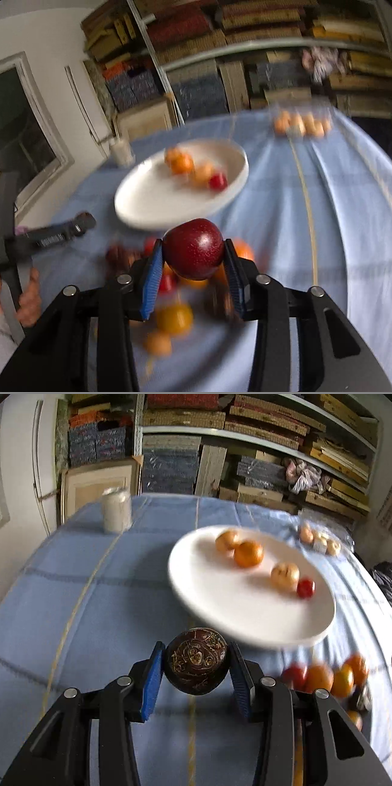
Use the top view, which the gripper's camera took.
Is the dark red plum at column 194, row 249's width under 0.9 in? no
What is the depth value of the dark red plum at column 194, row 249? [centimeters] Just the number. 10.4
